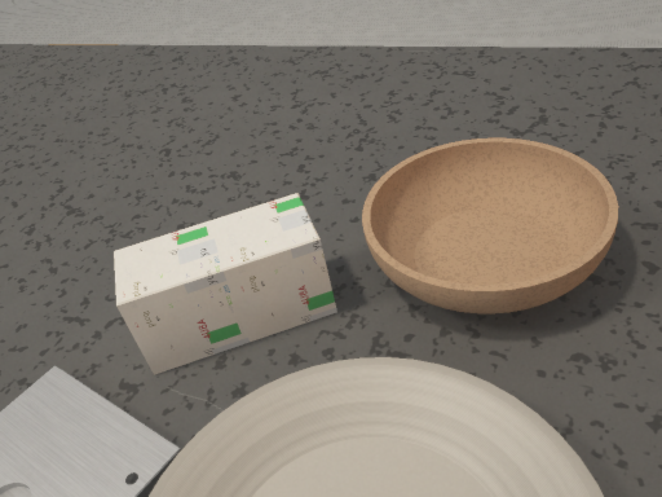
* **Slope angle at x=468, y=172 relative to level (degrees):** 59
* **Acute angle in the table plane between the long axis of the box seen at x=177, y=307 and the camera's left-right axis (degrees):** 17
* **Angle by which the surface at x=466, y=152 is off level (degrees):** 84
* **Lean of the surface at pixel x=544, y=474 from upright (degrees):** 63
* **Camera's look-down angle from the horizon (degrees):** 39
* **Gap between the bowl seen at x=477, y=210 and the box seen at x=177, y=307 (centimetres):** 2.4
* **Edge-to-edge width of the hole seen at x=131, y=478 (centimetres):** 0.6
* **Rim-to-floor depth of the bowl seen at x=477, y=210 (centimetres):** 3.2
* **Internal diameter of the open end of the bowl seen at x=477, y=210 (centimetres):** 11.7
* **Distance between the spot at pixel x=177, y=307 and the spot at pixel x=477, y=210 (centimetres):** 17.9
